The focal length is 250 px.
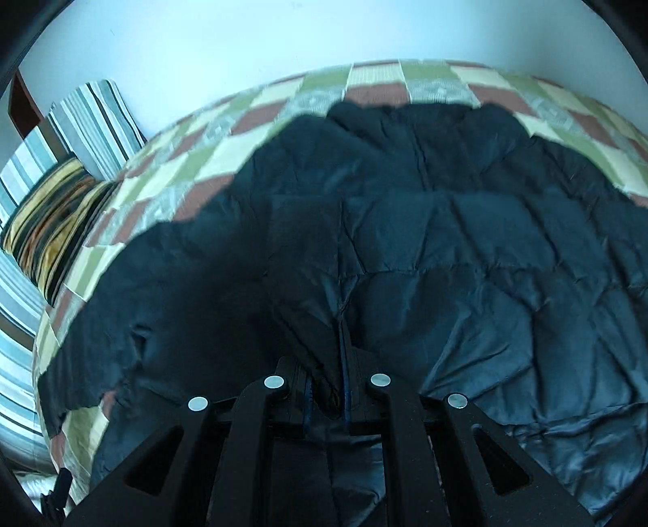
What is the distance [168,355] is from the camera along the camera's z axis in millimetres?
128

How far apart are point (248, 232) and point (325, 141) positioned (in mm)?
96

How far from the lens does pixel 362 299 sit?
115 mm

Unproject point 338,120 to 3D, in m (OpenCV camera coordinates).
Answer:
(0.009, -0.137, 0.194)

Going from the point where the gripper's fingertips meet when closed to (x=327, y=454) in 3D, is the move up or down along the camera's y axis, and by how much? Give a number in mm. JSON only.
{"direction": "down", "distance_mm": 47}

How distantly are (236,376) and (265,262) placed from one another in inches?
2.71

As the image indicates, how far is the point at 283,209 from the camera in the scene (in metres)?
0.16

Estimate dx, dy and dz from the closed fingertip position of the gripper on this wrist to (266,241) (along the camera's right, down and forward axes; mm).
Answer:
(-41, -55, 25)

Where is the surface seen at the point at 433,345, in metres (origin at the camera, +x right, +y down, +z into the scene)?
(0.046, 0.032, 0.096)

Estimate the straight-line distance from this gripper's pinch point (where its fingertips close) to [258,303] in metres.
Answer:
0.04

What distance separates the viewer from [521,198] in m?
0.12

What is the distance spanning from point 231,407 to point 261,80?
0.66 meters

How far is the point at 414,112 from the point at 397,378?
226 millimetres

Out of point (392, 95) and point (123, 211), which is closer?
point (392, 95)

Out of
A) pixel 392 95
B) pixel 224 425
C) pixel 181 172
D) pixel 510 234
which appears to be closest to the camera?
pixel 224 425

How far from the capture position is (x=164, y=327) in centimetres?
14.1

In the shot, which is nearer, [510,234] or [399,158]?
[510,234]

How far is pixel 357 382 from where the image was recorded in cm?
7.7

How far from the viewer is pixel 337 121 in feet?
0.64

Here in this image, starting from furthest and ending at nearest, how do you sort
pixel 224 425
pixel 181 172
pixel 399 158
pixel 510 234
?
pixel 181 172 > pixel 399 158 > pixel 510 234 > pixel 224 425

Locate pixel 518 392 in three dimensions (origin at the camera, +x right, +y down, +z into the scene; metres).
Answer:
(0.088, 0.056, 0.078)

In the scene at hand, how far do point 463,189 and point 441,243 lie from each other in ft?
0.17

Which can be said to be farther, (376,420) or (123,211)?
(123,211)

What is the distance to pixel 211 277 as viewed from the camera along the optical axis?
0.15m

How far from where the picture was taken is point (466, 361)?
9.1cm

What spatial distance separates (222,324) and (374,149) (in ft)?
0.53

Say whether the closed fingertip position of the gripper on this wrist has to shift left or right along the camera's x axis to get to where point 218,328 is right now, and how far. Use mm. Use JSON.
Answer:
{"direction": "left", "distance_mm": 66}
